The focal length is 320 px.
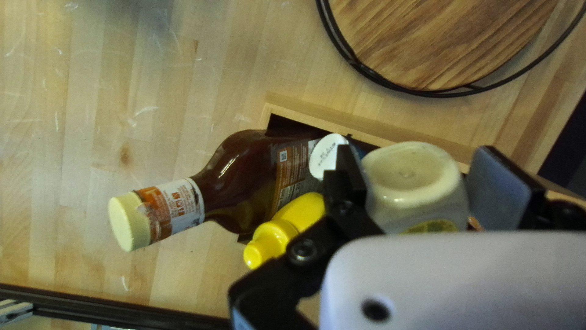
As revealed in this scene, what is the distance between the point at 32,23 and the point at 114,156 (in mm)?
139

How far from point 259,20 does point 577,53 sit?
33.6 centimetres

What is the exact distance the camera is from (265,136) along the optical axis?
25.3 centimetres

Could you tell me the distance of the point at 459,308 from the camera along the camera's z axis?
6.8 cm

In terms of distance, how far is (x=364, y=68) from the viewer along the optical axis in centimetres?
30.0

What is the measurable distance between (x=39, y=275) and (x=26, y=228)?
6.4cm

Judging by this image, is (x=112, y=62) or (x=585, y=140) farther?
(x=585, y=140)

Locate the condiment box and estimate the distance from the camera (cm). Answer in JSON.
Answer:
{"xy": [305, 115], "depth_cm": 26.7}

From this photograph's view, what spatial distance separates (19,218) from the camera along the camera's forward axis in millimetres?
357

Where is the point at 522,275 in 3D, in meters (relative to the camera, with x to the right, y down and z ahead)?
(0.055, 0.027, 0.075)

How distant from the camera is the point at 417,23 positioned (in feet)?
0.958

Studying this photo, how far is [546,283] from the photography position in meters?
0.072

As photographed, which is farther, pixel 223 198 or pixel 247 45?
pixel 247 45

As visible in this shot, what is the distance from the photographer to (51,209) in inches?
14.01

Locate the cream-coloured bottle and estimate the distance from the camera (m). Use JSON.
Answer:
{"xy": [415, 177], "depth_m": 0.158}

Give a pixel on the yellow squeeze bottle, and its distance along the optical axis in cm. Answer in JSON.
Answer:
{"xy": [302, 214], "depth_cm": 26.3}

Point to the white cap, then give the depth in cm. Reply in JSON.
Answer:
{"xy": [328, 157], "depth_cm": 26.0}

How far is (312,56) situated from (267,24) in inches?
2.07

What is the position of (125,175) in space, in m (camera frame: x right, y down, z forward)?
(-0.176, 0.017, 0.349)

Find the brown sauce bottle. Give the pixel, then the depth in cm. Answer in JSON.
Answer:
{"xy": [244, 177], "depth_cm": 23.4}

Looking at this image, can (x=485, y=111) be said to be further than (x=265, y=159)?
Yes

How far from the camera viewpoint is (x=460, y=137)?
14.22 inches
